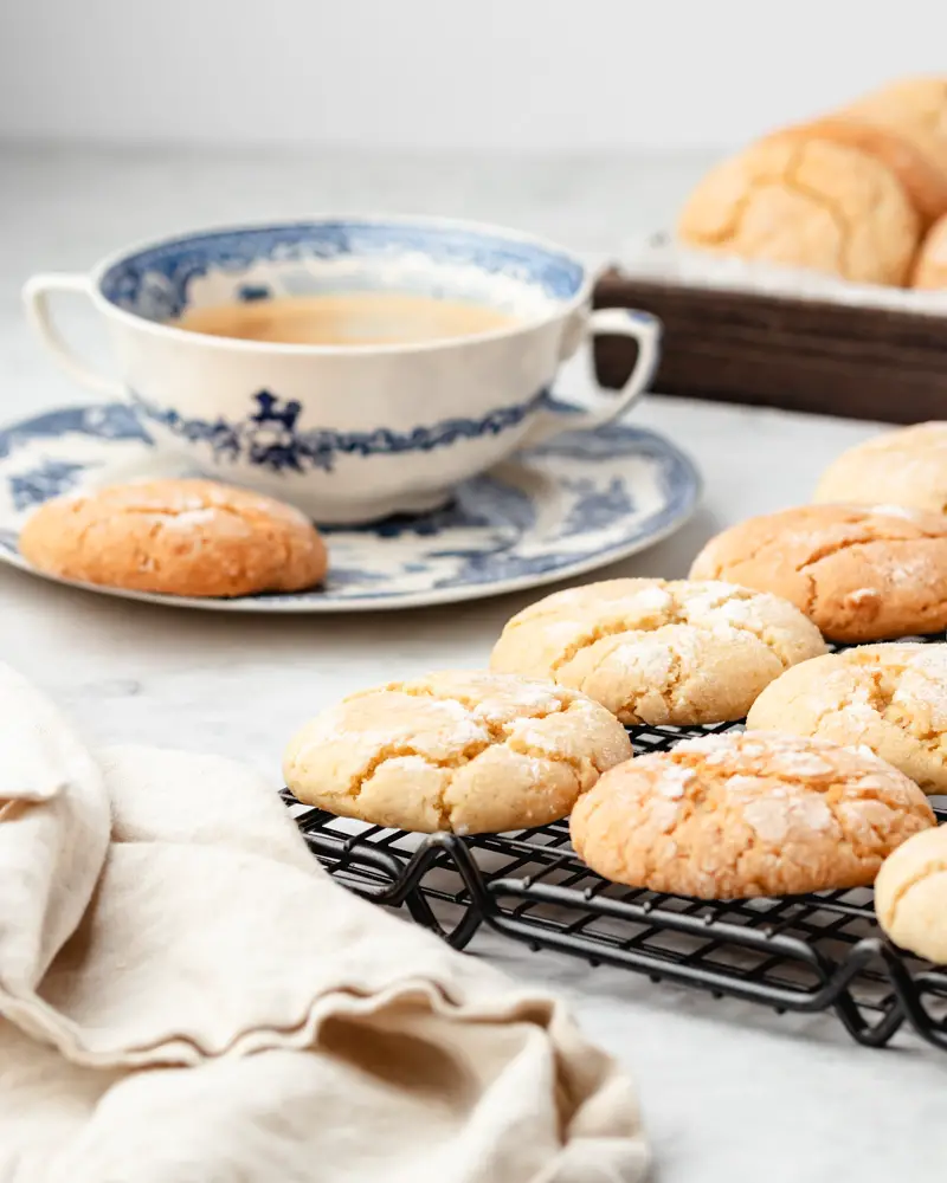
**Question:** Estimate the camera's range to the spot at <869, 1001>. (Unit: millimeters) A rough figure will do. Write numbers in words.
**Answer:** Five hundred four millimetres

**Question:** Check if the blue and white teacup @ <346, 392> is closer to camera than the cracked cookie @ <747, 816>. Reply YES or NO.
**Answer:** NO

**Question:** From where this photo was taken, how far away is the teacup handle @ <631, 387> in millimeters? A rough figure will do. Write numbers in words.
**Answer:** Seven hundred thirty-eight millimetres

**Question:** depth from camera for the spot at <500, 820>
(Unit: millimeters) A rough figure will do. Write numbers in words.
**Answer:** Five hundred twenty-seven millimetres

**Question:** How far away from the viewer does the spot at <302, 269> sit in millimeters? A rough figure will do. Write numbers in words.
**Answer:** Seven hundred sixty-three millimetres

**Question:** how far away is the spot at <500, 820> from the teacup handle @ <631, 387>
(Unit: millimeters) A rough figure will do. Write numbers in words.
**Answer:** Two hundred thirty-five millimetres

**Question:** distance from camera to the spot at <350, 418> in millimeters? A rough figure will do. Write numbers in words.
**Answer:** Six hundred eighty-one millimetres

